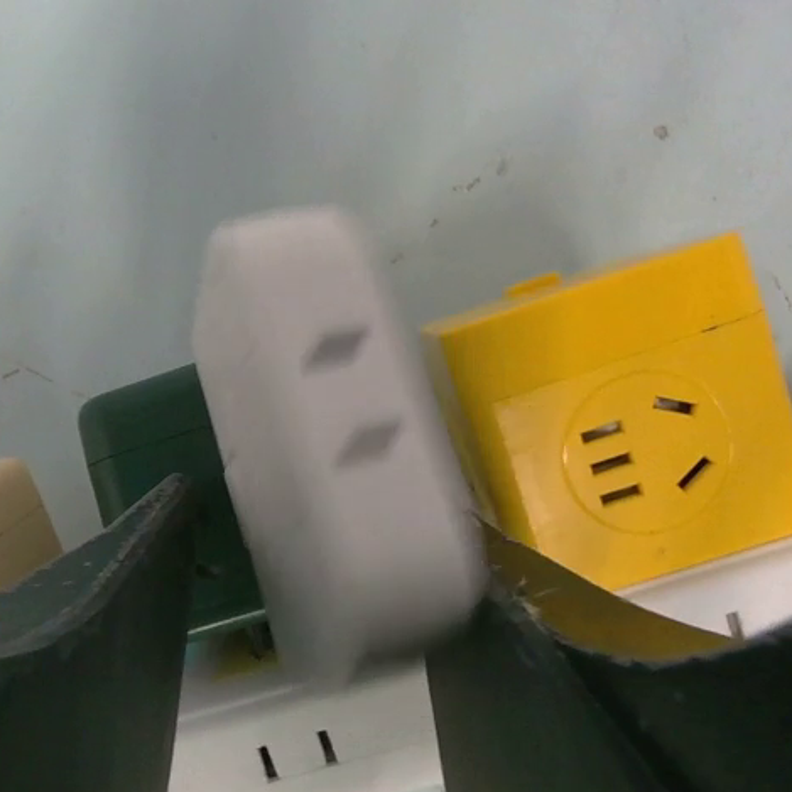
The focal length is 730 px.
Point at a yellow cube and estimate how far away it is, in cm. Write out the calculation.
Location: (610, 380)
Opposite edges: (579, 280), (669, 570)
Size in pixels = sqrt((669 - 579)**2 + (570 - 280)**2) = 304 px
Actual size ~ 5.7 cm
Depth = focal length * actual size / size in pixels = 730 * 5.7 / 304 = 13.7 cm
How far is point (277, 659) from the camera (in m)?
0.152
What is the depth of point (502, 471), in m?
0.136
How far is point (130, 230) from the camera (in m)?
0.231
